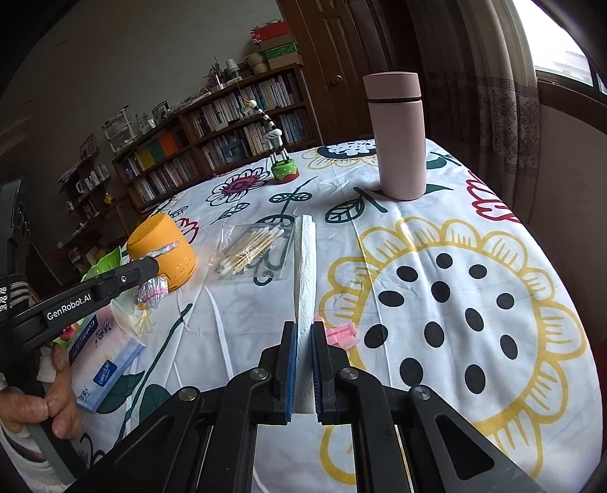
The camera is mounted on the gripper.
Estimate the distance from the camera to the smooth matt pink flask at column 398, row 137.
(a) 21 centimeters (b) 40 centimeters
a
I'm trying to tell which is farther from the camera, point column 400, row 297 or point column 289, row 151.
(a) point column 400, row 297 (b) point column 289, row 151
b
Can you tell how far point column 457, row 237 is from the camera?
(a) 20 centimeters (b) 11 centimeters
a
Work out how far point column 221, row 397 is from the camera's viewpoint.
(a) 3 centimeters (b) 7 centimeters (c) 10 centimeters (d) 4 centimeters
b
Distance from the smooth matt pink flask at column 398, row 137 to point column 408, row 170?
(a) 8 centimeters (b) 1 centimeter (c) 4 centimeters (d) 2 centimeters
c
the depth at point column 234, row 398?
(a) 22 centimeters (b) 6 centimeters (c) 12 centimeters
b
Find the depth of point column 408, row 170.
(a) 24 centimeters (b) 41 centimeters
a
